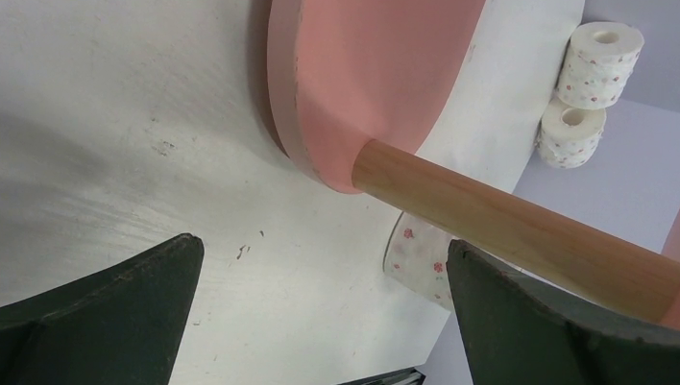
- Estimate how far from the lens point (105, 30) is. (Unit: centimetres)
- about 12.6 centimetres
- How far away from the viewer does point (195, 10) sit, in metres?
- about 0.147 metres
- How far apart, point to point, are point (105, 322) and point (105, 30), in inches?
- about 3.5 inches
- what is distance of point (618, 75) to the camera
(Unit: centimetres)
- about 71.8 centimetres
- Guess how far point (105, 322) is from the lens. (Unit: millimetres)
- about 88 millimetres
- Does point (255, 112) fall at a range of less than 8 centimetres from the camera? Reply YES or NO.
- NO
